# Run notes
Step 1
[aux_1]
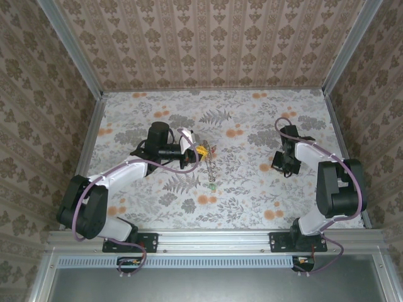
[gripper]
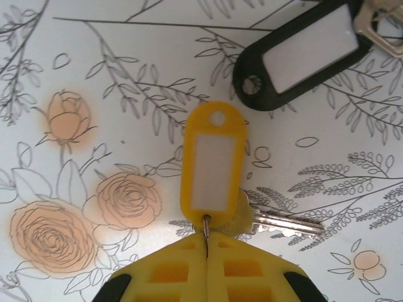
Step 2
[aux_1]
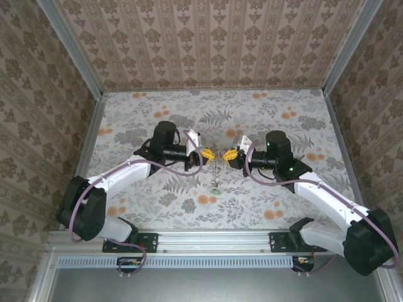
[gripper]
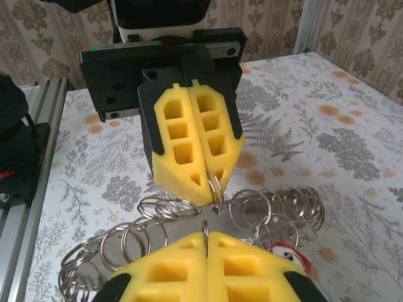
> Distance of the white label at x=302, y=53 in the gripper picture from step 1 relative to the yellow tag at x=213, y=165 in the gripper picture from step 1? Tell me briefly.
approx 1.9in
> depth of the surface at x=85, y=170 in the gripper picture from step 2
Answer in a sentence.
It's 16.2in away.
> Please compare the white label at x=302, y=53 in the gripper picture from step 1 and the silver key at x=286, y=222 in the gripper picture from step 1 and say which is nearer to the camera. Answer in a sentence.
The white label is closer to the camera.
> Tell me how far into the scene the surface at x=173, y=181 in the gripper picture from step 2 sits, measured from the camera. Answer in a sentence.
The camera is 5.0in from the surface at x=173, y=181 in the gripper picture from step 2.
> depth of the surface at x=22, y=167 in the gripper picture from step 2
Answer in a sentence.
It's 15.8in away.
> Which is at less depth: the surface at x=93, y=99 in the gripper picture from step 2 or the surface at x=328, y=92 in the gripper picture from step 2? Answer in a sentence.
The surface at x=93, y=99 in the gripper picture from step 2 is nearer.
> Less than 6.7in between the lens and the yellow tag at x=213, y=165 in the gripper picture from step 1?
Yes.
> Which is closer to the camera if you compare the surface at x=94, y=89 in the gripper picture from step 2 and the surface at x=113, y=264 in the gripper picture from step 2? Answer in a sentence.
The surface at x=113, y=264 in the gripper picture from step 2 is nearer.
